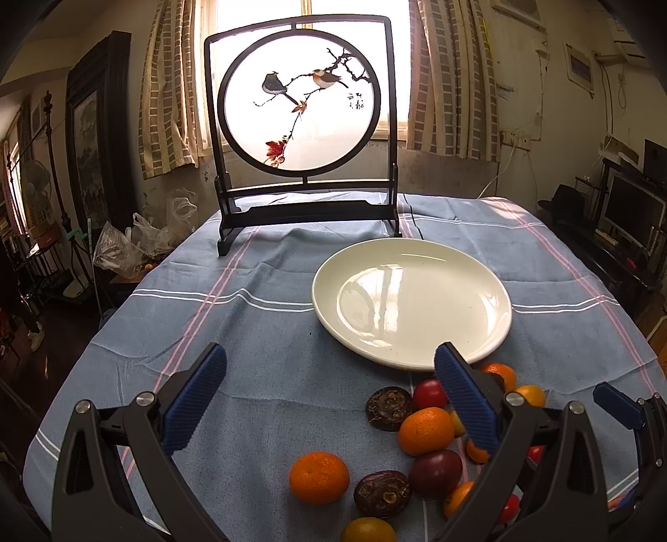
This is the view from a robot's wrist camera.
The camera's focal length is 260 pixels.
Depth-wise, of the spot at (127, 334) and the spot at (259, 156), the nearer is the spot at (127, 334).
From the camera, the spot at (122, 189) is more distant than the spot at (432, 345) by 31.2 in.
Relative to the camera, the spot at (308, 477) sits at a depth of 5.3 in.
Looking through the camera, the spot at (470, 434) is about 2.6 in away.
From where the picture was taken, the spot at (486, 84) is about 26.5 in away.
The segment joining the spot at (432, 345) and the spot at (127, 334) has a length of 16.0 in.
